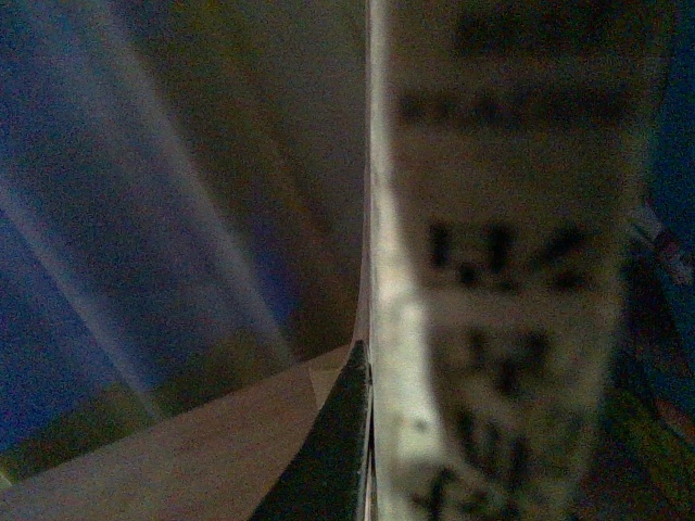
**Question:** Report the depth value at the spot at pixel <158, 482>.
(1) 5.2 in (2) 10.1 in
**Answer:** (2) 10.1 in

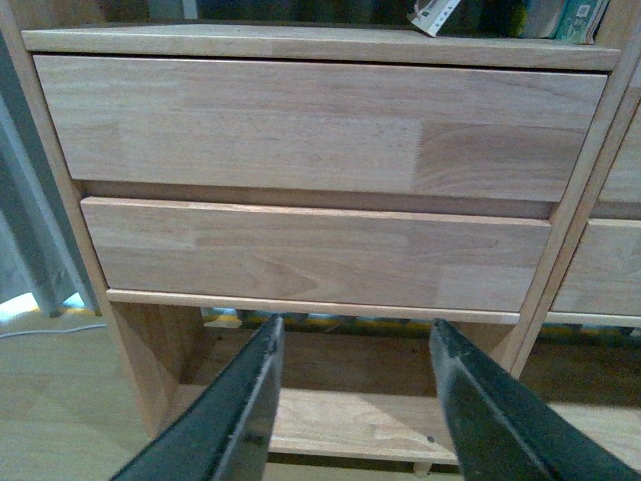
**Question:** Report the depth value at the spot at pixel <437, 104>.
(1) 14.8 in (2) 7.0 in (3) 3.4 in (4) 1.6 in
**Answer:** (1) 14.8 in

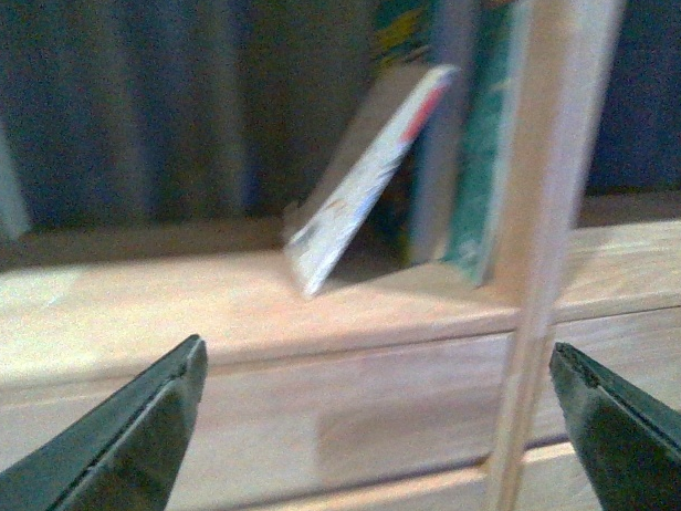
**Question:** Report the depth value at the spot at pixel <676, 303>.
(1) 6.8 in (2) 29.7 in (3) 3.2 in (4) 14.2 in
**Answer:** (4) 14.2 in

